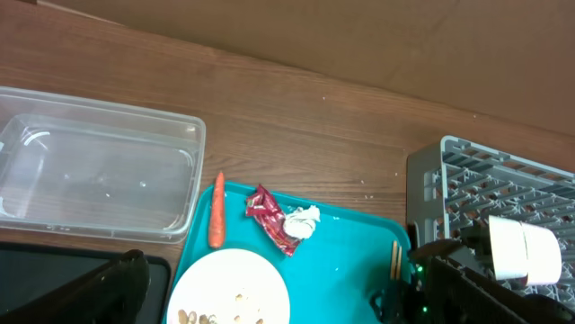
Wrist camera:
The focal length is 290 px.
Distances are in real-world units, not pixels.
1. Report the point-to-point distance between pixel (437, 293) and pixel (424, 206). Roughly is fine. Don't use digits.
fifty-three centimetres
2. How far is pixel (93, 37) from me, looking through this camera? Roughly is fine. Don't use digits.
fifty-nine centimetres
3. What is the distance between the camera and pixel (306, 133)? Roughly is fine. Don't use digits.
sixty-three centimetres
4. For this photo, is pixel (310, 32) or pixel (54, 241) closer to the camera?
pixel (54, 241)
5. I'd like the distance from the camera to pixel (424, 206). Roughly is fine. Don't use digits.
fifty-seven centimetres
